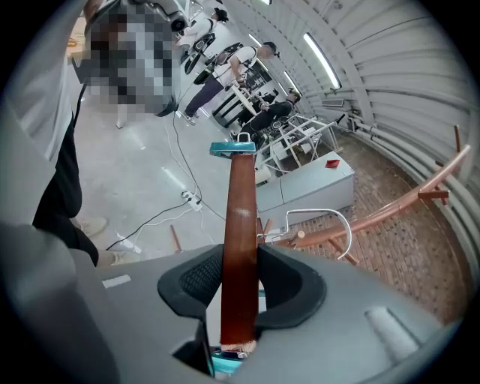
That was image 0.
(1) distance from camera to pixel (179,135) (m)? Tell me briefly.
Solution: From the lens, pixel (179,135) is about 1.30 metres away.
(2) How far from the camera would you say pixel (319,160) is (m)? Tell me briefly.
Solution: Measured from the camera, pixel (319,160) is 1.27 metres away.
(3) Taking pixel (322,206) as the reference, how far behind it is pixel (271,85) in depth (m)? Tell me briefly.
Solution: The additional distance from the camera to pixel (271,85), beyond pixel (322,206), is 2.77 metres.
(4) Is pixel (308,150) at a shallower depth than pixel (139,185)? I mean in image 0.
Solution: No
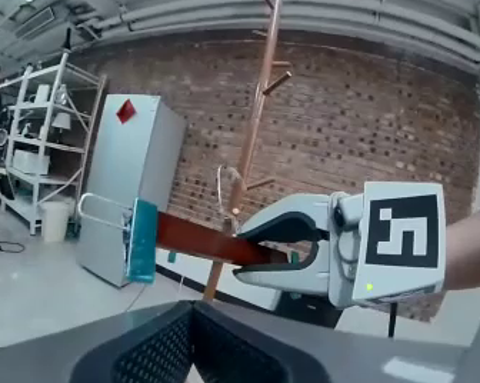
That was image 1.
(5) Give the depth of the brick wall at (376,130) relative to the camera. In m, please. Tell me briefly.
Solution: Seen from the camera, the brick wall at (376,130) lies at a depth of 1.60 metres.
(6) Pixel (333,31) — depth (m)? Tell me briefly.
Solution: In camera coordinates, pixel (333,31) has a depth of 1.64 metres.
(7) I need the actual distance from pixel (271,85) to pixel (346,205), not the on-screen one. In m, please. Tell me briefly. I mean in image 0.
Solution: Pixel (271,85) and pixel (346,205) sit about 5.71 metres from each other.
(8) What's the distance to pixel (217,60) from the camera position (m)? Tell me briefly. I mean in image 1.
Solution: The z-distance from the camera to pixel (217,60) is 1.88 metres.
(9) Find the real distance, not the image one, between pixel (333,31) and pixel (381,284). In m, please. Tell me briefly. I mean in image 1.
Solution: Pixel (381,284) lies at a distance from pixel (333,31) of about 2.21 metres.
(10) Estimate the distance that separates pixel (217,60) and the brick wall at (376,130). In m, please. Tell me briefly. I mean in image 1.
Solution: The straight-line distance between pixel (217,60) and the brick wall at (376,130) is 1.49 metres.
